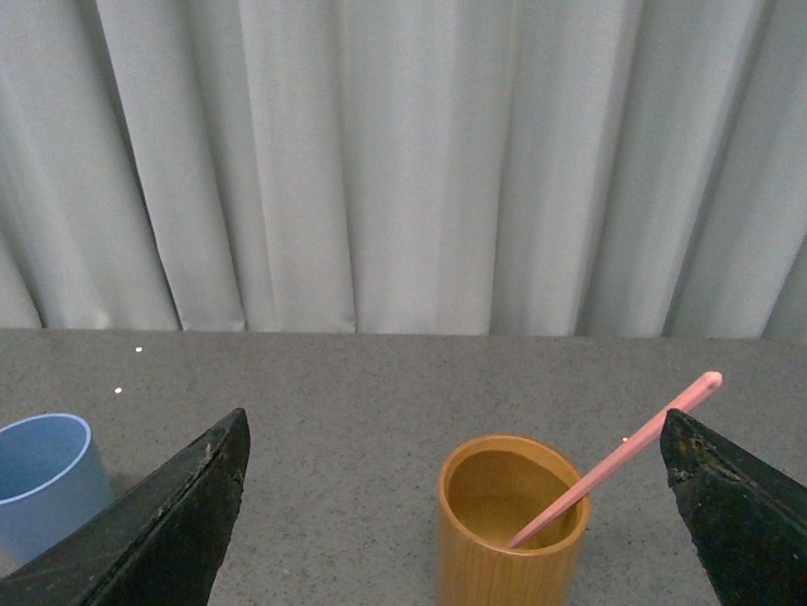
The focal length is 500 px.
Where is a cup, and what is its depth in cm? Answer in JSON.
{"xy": [499, 480], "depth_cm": 32.1}
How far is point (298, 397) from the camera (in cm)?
52.9
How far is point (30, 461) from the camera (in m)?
0.356
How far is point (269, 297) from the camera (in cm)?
61.9
